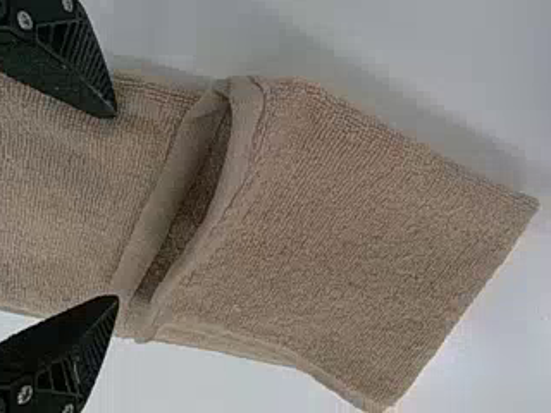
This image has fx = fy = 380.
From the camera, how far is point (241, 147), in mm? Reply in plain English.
Point (241, 147) sits 184 mm from the camera.
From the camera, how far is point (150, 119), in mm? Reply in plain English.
Point (150, 119) sits 187 mm from the camera.
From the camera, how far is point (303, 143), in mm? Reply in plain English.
Point (303, 143) sits 189 mm from the camera.
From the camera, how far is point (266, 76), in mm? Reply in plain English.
Point (266, 76) sits 184 mm from the camera.
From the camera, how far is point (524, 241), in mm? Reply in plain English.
Point (524, 241) sits 239 mm from the camera.
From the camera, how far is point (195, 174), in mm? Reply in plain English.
Point (195, 174) sits 202 mm from the camera.
